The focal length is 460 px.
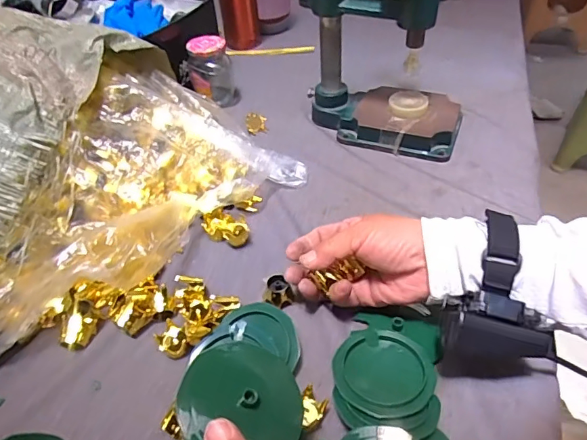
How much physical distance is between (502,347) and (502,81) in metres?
0.556

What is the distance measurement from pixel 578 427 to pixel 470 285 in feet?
0.879

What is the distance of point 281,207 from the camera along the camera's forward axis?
53.0cm

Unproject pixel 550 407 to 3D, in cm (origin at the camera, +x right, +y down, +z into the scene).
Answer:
(19.3, 14.1, 34.8)

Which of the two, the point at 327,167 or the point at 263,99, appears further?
the point at 263,99

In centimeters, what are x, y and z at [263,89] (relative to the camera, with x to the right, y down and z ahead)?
(-5.0, -21.9, 77.3)

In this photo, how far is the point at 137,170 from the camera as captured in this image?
20.07 inches

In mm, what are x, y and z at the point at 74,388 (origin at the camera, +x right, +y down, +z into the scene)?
(-181, 139, 383)

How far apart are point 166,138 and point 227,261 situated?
0.174 m

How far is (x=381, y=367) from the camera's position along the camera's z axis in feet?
1.196

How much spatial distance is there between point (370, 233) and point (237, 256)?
16.5 centimetres

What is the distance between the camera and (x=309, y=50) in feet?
2.861

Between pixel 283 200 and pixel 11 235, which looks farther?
pixel 283 200

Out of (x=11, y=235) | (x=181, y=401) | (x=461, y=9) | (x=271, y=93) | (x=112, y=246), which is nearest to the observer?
(x=181, y=401)

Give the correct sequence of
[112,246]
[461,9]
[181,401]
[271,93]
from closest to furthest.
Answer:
[181,401] → [112,246] → [271,93] → [461,9]

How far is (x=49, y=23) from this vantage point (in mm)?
581

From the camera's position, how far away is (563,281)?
0.328m

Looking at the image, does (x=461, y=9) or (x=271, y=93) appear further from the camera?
(x=461, y=9)

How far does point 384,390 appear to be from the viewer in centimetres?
34.4

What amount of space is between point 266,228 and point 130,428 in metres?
0.235

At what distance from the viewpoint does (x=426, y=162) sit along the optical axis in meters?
0.592

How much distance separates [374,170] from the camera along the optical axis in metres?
0.583

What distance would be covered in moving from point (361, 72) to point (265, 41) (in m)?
0.230
